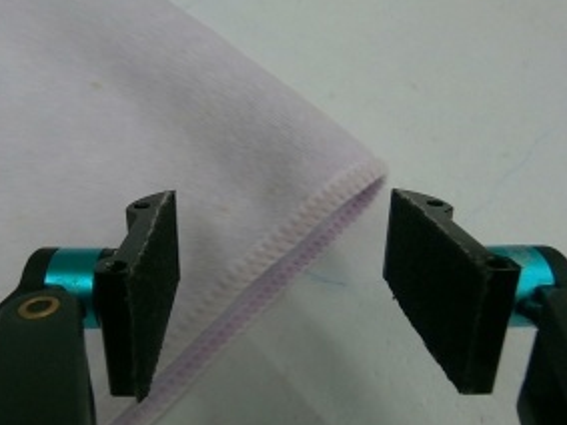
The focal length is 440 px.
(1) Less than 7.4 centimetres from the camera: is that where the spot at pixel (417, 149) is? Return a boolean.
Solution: false
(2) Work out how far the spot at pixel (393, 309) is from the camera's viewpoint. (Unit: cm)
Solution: About 12.6 centimetres.
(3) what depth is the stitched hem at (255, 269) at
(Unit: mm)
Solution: Roughly 102 millimetres from the viewpoint.
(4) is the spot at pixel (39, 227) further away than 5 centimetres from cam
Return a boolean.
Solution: true
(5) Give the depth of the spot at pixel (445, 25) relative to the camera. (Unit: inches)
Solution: Maybe 7.0 inches.
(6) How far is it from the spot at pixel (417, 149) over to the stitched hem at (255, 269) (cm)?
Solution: ~7.8 centimetres
